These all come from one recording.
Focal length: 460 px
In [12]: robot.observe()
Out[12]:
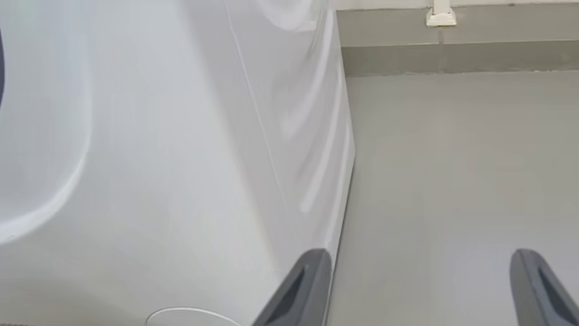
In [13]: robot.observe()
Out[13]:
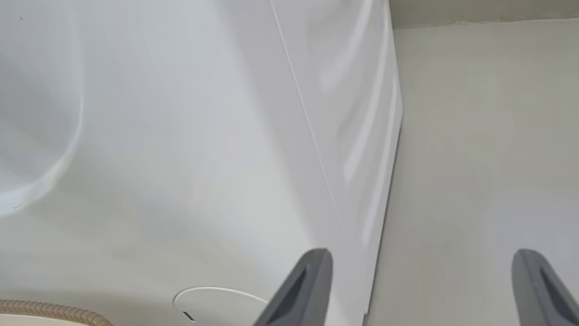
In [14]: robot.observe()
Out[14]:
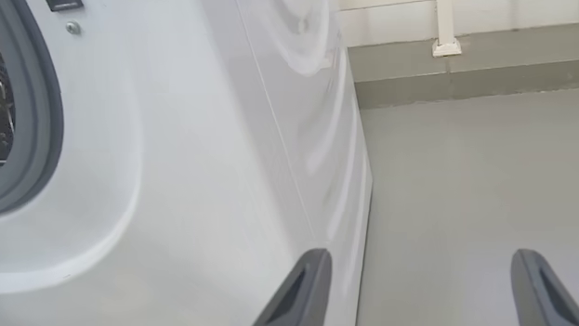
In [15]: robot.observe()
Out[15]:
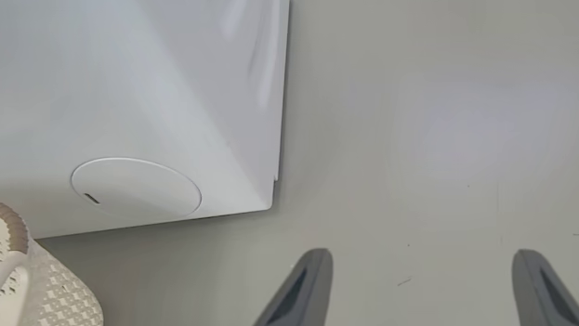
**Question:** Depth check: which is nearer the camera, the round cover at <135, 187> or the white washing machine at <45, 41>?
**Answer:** the white washing machine

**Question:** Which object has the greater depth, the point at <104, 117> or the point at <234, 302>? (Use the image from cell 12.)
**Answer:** the point at <234, 302>

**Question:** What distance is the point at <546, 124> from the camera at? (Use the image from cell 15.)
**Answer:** about 46.1 centimeters

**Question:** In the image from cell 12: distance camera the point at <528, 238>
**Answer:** about 57.4 centimeters

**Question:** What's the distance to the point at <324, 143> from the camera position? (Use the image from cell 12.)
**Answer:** about 56.3 centimeters

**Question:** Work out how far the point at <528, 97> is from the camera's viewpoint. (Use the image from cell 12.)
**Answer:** about 84.5 centimeters

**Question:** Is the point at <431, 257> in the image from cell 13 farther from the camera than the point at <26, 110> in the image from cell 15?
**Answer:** yes

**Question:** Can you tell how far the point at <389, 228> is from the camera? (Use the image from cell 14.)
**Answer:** about 72.1 centimeters

